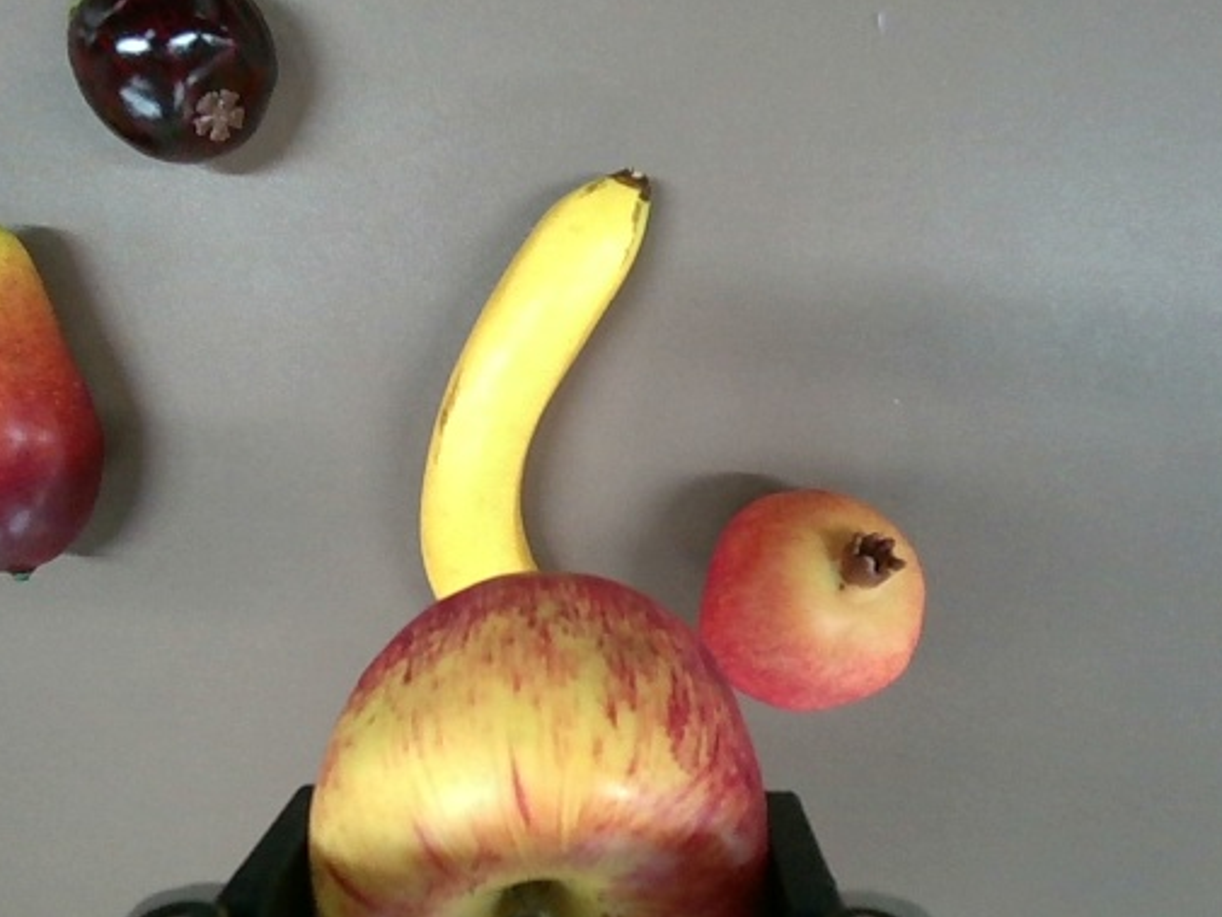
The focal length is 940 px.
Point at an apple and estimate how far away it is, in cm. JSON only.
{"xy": [535, 845], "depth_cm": 12.0}
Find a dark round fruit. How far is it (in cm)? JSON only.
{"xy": [175, 68], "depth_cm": 28.3}
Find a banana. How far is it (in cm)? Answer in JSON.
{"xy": [567, 269], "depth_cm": 31.1}
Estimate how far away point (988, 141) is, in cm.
33.6
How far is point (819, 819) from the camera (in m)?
0.406
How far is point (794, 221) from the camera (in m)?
0.342
